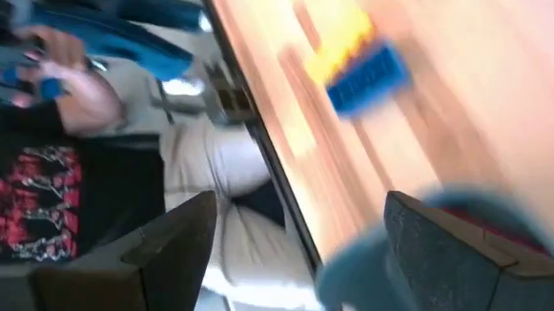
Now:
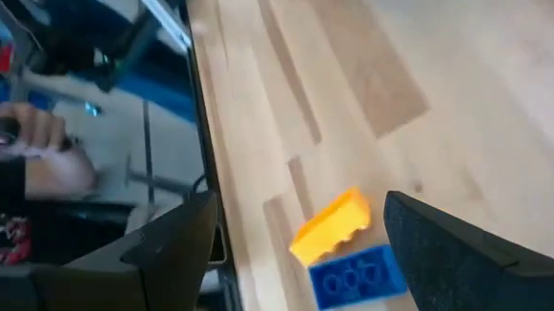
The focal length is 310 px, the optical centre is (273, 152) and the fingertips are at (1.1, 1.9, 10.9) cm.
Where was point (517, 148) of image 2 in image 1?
out of view
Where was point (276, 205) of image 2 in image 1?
[290, 55]
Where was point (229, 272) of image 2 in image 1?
[259, 128]
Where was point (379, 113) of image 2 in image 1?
out of view
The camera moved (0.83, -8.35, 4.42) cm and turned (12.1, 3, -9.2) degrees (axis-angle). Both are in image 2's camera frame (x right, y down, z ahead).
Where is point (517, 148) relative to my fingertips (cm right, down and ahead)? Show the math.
In image 1: out of view, so can't triangulate
Estimated depth ≈ 19.1 cm
Right of the camera ≈ 15.2 cm
Down from the camera ≈ -0.3 cm
Offset = (right, down, depth) - fingertips = (15.2, -0.3, 19.1) - (1.1, 1.9, 10.9) = (14.1, -2.2, 8.2) cm
Would the fingertips close on that exact spot? no
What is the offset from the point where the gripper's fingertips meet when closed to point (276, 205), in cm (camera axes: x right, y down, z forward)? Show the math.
In image 1: (290, 55)
Lens distortion: small
Corrected for the turn = (290, 55) rotated by (-12.1, -3, 9.2) degrees = (283, 126)
Parallax in y = 126 - 205 = -79 px
Pixels from centre = 126 - 152 = -26 px
Depth = (focal length · move down - pixels from centre · move ahead) / parallax = (310 · (-8.35) - (-26) · 4.42) / (-79) = (-2588.5 - (-114.92)) / (-79) = -2473.58 / (-79) = 31.3 cm
Right of the camera = (x - centre x) · depth / focal length = (276 - 273) · 31.3 / 310 = 0.3 cm
Down from the camera = (y - centre y) · depth / focal length = (205 - 152) · 31.3 / 310 = 5.4 cm
Offset = (right, down, depth) - fingertips = (0.3, 5.4, 31.3) - (1.1, 1.9, 10.9) = (-0.8, 3.5, 20.4) cm
Would the fingertips close on that exact spot? no
